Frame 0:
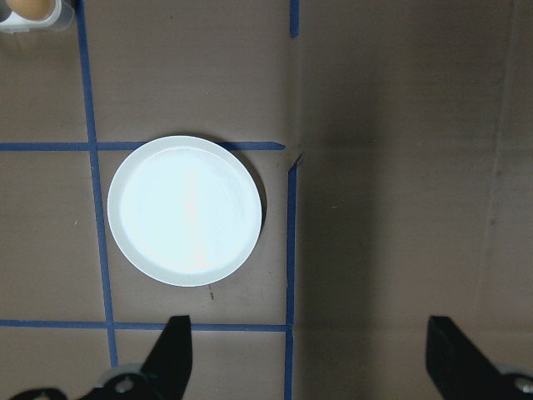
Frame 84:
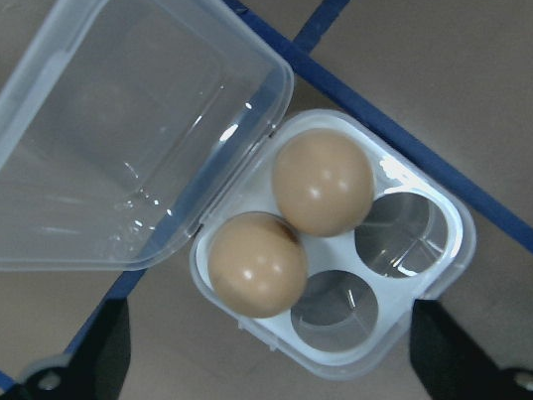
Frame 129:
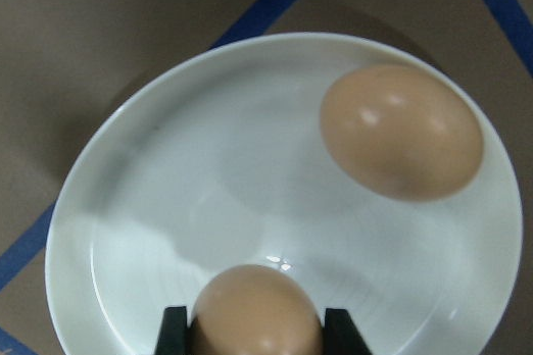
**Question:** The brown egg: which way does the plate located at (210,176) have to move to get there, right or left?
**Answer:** right

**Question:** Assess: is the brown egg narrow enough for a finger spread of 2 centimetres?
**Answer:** no

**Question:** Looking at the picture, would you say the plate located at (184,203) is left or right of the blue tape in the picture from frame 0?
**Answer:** right

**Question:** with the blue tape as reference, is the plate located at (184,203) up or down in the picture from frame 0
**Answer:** down

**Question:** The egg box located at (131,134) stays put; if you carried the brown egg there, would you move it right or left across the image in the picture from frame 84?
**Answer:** left

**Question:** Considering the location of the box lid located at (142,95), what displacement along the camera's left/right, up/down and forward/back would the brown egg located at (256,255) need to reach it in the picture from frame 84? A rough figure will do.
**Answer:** 5 centimetres left; 7 centimetres up; 5 centimetres forward

